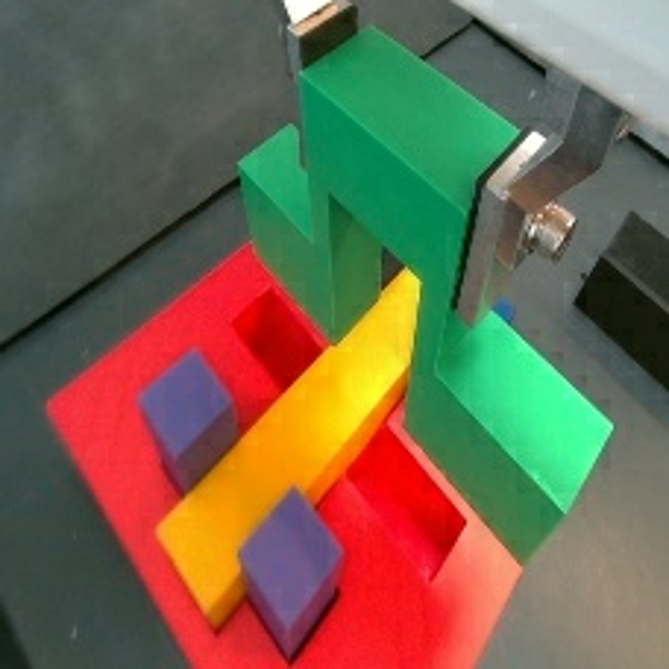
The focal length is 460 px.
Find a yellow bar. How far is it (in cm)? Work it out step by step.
Location: (321, 423)
Edge pixels: (267, 413), (342, 474)
Size in the image = sqrt((342 - 267)**2 + (474 - 413)**2) = 97 px
True size ~ 4.8 cm
Depth = focal length * true size / size in the image = 460 * 4.8 / 97 = 22.8 cm
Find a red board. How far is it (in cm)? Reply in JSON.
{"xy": [388, 620], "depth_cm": 22.2}
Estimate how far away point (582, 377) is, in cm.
37.1
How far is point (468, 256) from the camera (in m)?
0.126
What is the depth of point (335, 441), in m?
0.231
